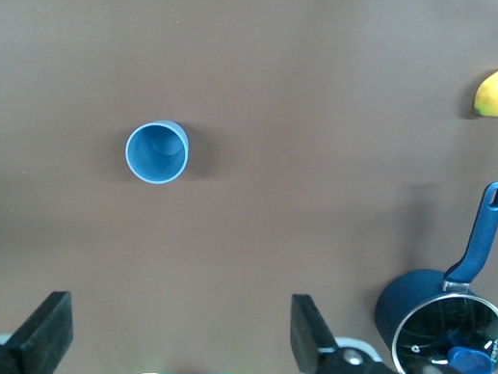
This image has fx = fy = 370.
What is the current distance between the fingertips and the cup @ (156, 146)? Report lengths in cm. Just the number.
42.9
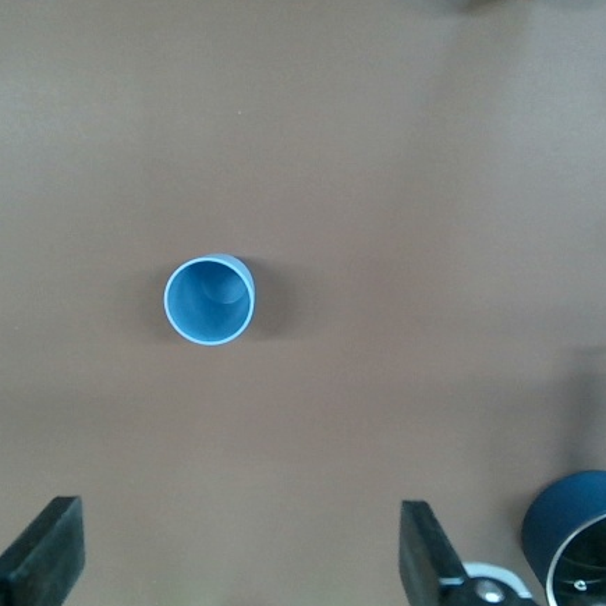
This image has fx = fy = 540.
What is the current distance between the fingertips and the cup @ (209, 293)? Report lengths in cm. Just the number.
42.9
